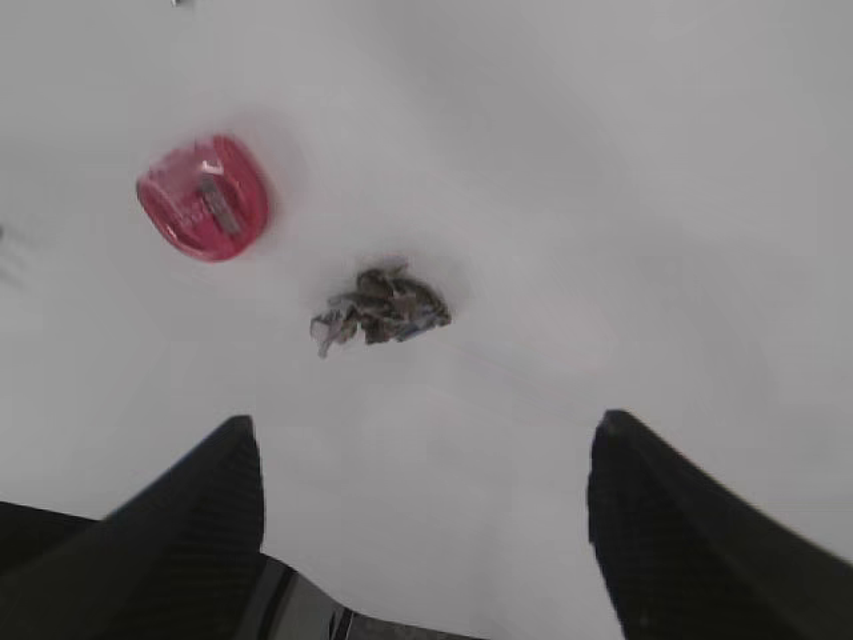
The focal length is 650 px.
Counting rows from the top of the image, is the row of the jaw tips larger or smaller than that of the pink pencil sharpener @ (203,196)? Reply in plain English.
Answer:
The row number is larger for the jaw tips.
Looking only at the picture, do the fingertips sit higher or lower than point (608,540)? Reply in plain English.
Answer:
In the picture, the fingertips appear higher than point (608,540).
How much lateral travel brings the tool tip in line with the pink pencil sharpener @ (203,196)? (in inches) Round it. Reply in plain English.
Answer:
The side-to-side move that centers the gripper on the pink pencil sharpener @ (203,196) is 3in to the left.
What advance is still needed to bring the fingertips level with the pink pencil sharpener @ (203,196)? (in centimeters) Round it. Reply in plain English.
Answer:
For the fingertips to be even with the pink pencil sharpener @ (203,196), the arm must advance 12cm.
